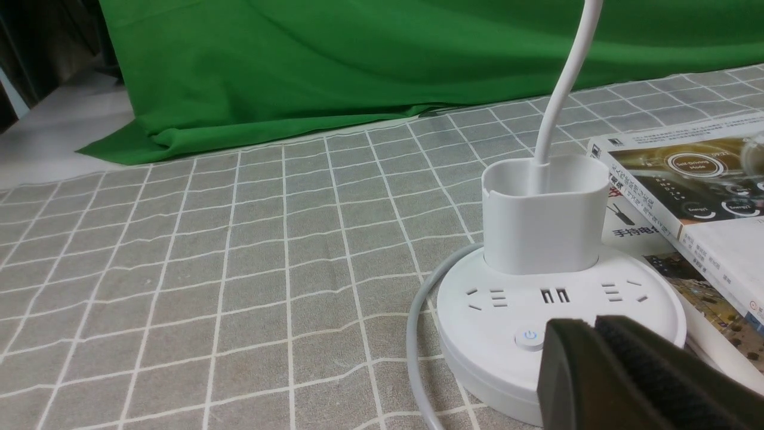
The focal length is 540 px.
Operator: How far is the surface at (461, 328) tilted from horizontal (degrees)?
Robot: 11
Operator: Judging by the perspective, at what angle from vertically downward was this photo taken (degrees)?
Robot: 58
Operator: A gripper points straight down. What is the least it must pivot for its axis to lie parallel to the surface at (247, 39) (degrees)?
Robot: 2
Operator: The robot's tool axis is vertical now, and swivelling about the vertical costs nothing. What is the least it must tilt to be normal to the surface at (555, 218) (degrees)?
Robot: 89
